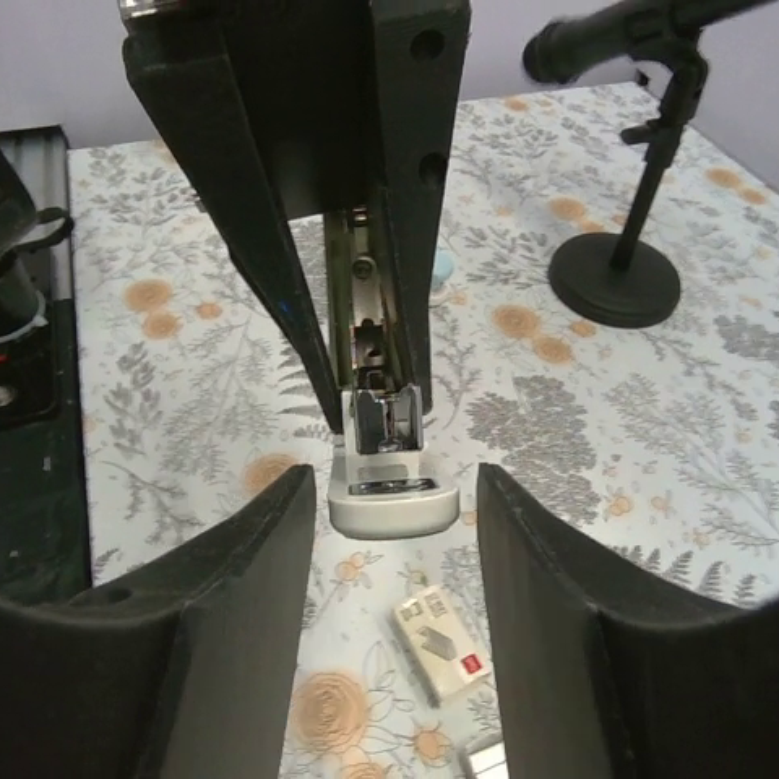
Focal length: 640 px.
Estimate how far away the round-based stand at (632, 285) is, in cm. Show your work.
Physical span ≈ 11.0 cm
Endpoints: (550, 264), (678, 298)
Apparent span = √((678 − 550)² + (298 − 264)²) = 132 px
Depth = focal length × physical span ÷ apparent span = 640 × 11.0 ÷ 132 = 53.3 cm
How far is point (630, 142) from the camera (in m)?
0.448
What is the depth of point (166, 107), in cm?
13.6
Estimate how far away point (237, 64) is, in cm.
14.9
